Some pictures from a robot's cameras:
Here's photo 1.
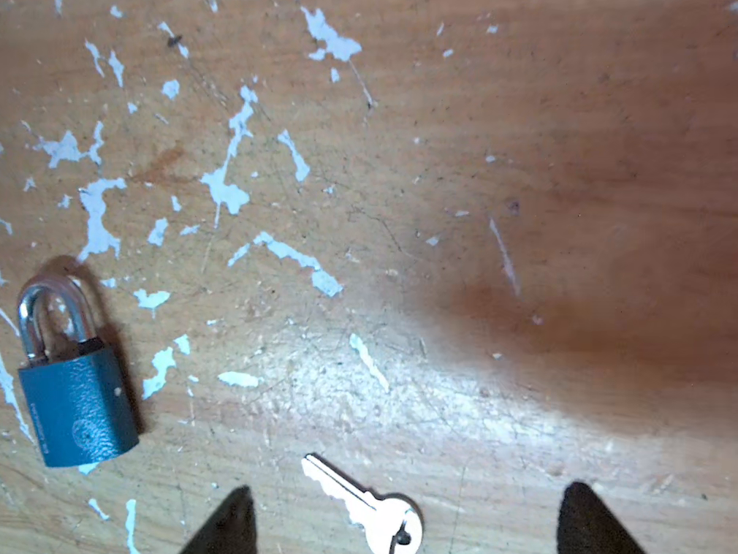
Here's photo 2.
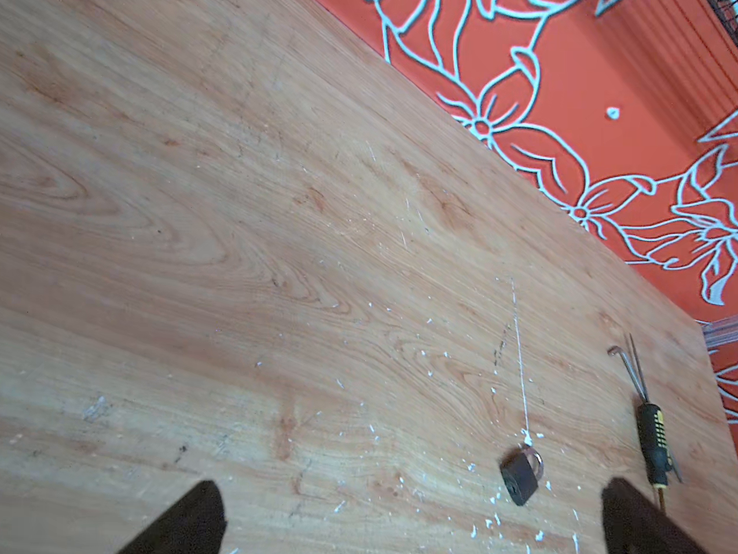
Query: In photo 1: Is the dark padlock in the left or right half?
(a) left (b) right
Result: a
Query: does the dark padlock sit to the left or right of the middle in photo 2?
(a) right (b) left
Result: a
